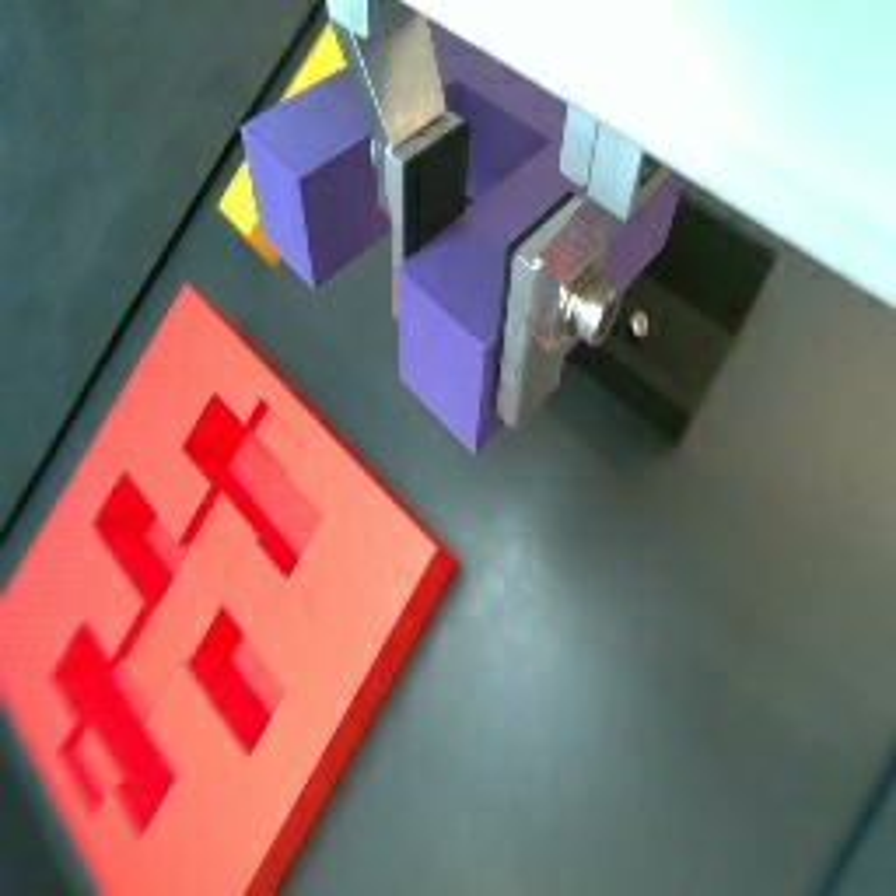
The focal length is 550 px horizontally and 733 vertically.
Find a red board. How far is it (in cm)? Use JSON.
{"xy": [218, 603], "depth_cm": 33.2}
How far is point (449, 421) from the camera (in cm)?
15.8
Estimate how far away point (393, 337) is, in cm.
38.5
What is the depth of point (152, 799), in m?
0.327
